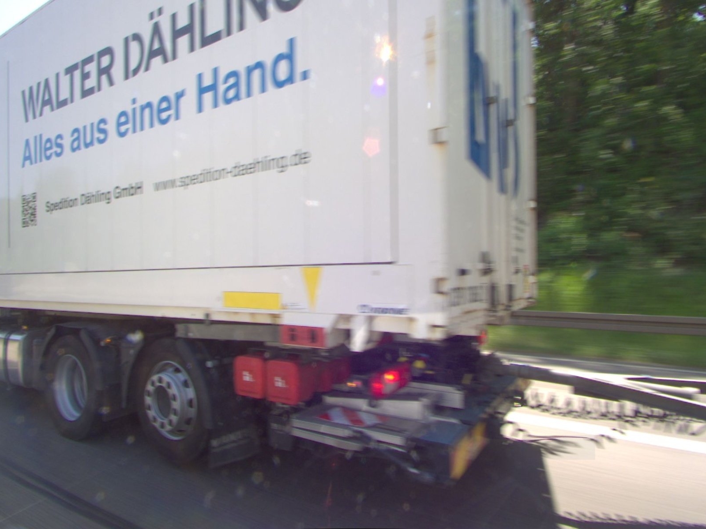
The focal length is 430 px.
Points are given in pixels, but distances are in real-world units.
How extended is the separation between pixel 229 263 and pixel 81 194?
6.27ft

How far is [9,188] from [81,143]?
1.49m

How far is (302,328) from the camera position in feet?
8.45

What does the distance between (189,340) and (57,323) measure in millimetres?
3399

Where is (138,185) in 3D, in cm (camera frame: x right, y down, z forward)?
(-165, -58, 335)

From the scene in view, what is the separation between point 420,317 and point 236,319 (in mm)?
1340

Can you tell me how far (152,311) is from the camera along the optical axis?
3.35 metres

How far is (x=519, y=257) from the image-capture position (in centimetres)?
191

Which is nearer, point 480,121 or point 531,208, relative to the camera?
point 531,208

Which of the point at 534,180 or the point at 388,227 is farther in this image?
the point at 388,227

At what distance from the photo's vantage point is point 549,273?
2127 mm

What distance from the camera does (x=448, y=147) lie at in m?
2.09

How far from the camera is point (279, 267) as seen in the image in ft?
8.59

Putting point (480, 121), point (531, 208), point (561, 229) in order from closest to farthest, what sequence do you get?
1. point (531, 208)
2. point (480, 121)
3. point (561, 229)

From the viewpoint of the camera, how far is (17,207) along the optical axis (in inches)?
176

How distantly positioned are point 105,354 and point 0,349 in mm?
2265

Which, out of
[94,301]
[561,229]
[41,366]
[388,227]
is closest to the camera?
[388,227]

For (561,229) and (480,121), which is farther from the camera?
(561,229)

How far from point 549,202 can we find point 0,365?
579 cm

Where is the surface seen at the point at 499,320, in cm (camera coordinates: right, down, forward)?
(65, 24, 193)

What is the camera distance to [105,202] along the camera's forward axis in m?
3.59

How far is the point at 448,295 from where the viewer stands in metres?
2.07

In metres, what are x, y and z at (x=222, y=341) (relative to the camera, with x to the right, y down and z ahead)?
(-1.02, 0.58, 3.36)
